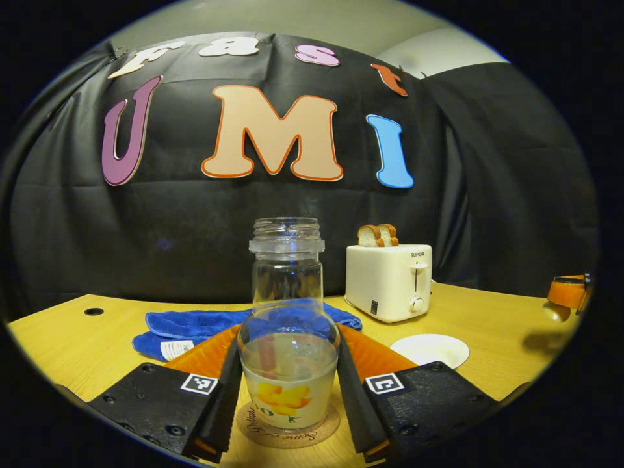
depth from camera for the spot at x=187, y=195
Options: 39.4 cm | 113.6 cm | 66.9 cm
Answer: 39.4 cm
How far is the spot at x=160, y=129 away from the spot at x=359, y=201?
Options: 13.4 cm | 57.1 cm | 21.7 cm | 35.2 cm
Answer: 57.1 cm
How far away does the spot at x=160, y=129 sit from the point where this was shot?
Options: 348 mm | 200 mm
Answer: 348 mm
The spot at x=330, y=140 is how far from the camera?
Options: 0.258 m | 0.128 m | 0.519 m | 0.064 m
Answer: 0.519 m
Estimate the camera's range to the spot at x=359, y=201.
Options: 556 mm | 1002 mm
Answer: 556 mm
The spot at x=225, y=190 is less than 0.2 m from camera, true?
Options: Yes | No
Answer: No
